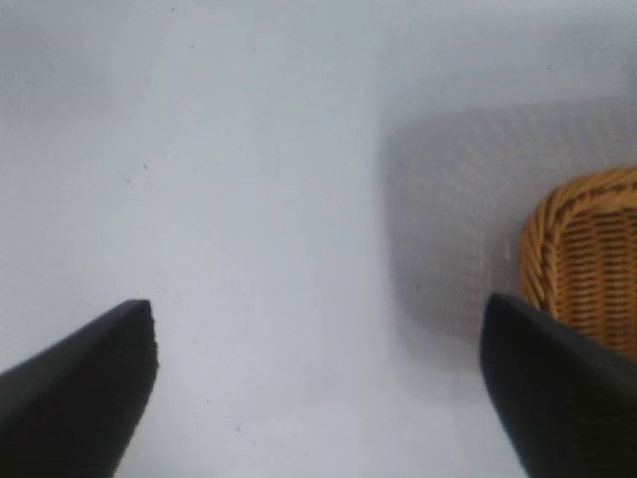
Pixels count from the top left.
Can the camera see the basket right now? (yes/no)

Yes.

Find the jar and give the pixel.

I can't find the jar in this picture.

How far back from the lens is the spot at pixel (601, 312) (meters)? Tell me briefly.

The spot at pixel (601, 312) appears at a camera distance of 0.335 meters.

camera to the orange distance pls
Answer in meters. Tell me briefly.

I can't tell, because I don't see any orange.

